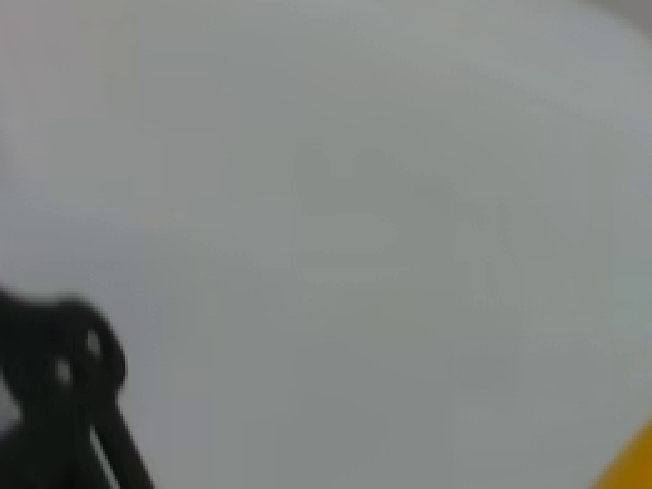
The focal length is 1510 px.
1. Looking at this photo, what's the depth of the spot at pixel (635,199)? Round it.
Roughly 22 inches
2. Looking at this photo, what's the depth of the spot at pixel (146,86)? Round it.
Roughly 18 inches
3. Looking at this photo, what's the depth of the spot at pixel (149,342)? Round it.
Roughly 14 inches
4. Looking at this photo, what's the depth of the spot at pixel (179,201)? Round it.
Roughly 16 inches
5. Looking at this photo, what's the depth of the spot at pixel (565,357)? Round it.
Roughly 18 inches
